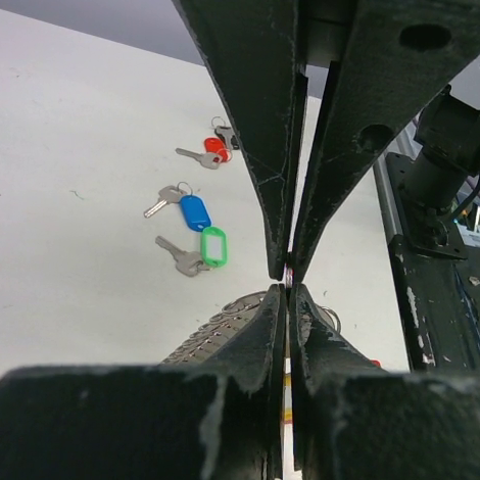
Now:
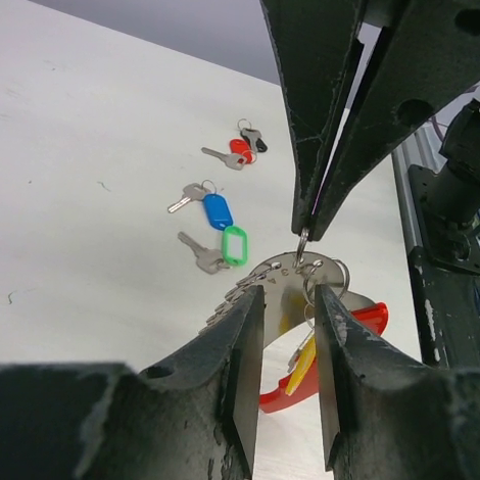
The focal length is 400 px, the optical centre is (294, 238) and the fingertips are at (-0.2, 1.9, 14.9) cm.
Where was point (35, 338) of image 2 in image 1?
[14, 356]
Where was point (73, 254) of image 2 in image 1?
[48, 267]
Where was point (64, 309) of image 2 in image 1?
[43, 324]
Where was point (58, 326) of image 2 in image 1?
[38, 341]
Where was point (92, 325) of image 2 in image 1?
[73, 338]
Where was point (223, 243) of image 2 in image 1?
[202, 245]
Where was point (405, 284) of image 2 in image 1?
[387, 273]
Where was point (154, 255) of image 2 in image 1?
[132, 262]
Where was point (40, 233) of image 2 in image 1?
[13, 247]
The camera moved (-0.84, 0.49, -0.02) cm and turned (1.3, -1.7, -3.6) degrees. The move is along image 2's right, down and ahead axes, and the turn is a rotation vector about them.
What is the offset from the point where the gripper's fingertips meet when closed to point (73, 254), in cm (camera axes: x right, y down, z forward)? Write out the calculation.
Same point in image 1: (48, 267)
Lens distortion: small
Corrected for the turn = (48, 267) rotated by (-1.3, 1.7, 3.6) degrees = (62, 261)
Disparity in x = 62 - 73 = -11 px
Pixels from centre = 62 - 294 = -232 px
Depth = (focal length · move right - pixels from centre · move ahead) / disparity = (400 · (-0.84) - (-232) · (-0.02)) / (-11) = (-336 - 4.64) / (-11) = -340.64 / (-11) = 31.0 cm
Right of the camera ≈ -17.3 cm
Down from the camera ≈ 1.3 cm
From the fingertips = (right, down, depth) - fingertips = (-17.3, 1.3, 31.0) - (-0.2, 1.9, 14.9) = (-17.1, -0.6, 16.1) cm
Between the fingers? no
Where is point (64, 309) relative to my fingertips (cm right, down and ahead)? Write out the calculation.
Same point in image 1: (43, 324)
Lens distortion: too large to triangulate
Depth ≈ 26.8 cm
Right of the camera ≈ -15.6 cm
Down from the camera ≈ 4.9 cm
From the fingertips = (right, down, depth) - fingertips = (-15.6, 4.9, 26.8) - (-0.2, 1.9, 14.9) = (-15.4, 3.0, 11.9) cm
Between the fingers? no
